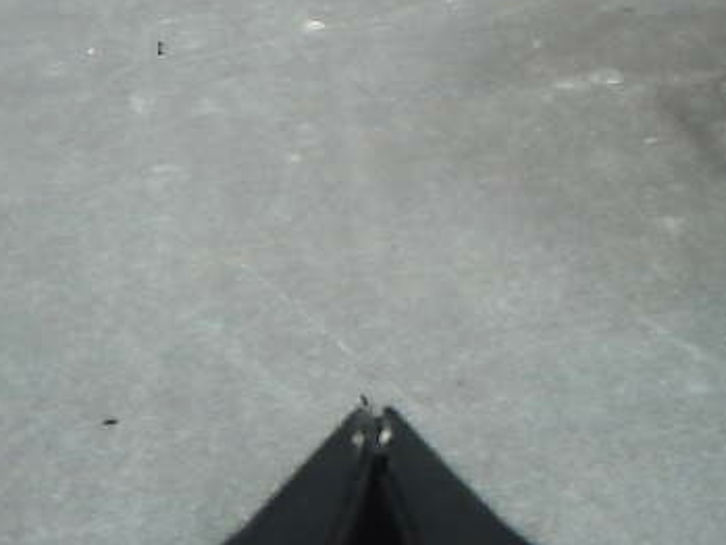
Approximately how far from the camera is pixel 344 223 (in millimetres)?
340

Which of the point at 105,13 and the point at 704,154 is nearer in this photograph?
the point at 704,154

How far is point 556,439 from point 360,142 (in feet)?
0.553

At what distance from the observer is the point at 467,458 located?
10.05 inches

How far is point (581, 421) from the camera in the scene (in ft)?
0.863

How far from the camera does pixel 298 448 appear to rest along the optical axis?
0.261 m

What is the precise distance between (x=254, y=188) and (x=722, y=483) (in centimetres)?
19.8

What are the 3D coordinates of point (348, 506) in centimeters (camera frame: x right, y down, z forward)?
(-0.2, 2.5, 10.2)

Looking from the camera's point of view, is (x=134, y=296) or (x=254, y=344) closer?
(x=254, y=344)

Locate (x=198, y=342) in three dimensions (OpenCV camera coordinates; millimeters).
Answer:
(-51, 22, 296)

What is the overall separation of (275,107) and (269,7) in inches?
4.25

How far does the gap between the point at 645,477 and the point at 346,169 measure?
172 mm

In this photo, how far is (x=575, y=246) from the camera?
32.3 centimetres

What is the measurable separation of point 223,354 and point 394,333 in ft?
0.174

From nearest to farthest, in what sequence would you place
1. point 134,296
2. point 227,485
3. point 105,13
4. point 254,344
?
point 227,485 → point 254,344 → point 134,296 → point 105,13

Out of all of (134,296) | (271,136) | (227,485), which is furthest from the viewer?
(271,136)

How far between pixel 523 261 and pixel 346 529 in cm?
22.8

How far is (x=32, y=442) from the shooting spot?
267 mm

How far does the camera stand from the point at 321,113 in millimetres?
404

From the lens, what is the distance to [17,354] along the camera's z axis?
29.5cm

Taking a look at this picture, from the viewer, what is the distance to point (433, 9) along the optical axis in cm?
48.3

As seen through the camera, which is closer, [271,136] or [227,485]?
[227,485]

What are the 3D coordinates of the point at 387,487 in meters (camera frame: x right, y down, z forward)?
(0.003, 0.024, 0.107)
